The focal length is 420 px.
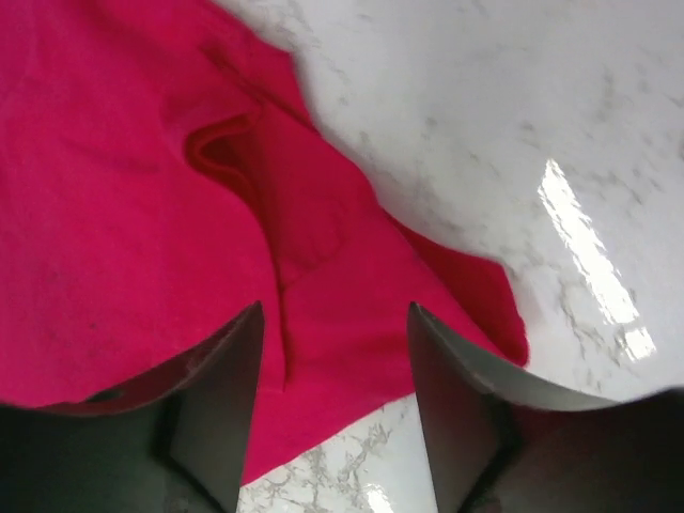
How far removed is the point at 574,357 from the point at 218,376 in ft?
0.558

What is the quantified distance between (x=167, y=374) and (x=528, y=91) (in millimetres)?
165

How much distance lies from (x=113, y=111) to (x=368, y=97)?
0.150 meters

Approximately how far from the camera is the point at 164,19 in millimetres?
209

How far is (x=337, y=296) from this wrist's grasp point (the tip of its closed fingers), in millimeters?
75

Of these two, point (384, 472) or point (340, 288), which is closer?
point (340, 288)

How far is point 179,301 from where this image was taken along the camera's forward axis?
0.264m

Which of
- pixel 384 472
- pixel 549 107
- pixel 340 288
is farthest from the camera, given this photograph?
pixel 384 472

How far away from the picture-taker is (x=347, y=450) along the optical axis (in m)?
0.258

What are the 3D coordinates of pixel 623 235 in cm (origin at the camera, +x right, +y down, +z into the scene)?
(11.7, -0.9, 17.1)

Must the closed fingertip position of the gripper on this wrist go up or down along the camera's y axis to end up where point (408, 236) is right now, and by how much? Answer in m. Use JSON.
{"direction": "up", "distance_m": 0.031}

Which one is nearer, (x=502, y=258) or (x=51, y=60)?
(x=502, y=258)

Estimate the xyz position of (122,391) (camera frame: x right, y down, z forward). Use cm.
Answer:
(-4.0, 2.5, 7.6)

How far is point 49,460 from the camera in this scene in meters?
0.045

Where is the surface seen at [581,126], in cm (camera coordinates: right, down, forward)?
(9.6, -5.2, 16.4)

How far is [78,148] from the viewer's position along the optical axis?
0.253 m

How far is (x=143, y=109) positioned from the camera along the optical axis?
0.750ft

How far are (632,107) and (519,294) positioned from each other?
0.087 metres

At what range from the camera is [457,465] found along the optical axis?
89 millimetres

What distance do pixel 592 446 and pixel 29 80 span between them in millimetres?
325

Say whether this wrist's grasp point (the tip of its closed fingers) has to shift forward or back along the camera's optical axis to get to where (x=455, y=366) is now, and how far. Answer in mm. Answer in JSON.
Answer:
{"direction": "back", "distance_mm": 58}

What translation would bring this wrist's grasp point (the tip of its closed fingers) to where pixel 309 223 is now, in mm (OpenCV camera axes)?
(-14, -38, 67)

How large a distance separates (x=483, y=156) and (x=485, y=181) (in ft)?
0.035

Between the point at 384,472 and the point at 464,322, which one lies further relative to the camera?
the point at 384,472

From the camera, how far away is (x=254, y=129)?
7.89 inches

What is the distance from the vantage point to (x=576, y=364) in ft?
0.635

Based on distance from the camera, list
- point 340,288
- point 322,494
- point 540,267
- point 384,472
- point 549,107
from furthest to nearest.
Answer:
point 322,494 > point 384,472 > point 340,288 > point 540,267 > point 549,107
